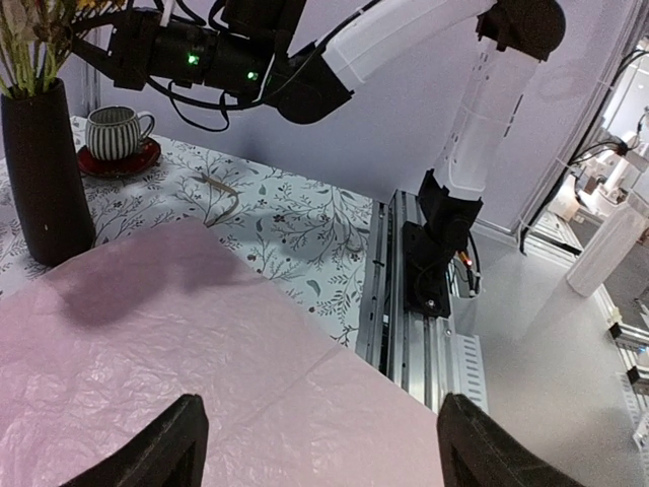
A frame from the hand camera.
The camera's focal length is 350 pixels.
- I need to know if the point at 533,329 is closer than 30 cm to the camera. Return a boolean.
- False
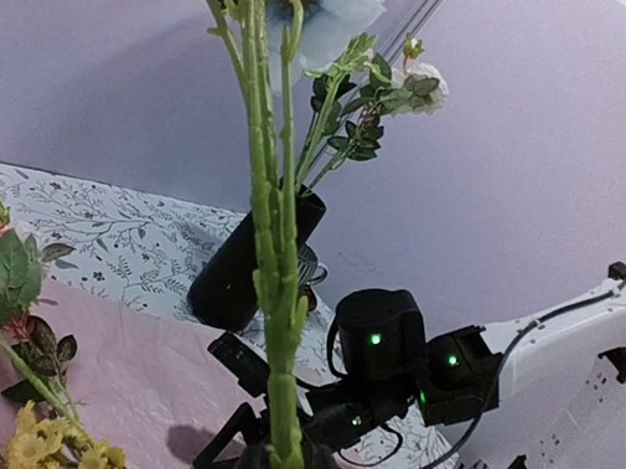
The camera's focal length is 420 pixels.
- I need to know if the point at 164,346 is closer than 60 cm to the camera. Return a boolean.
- True
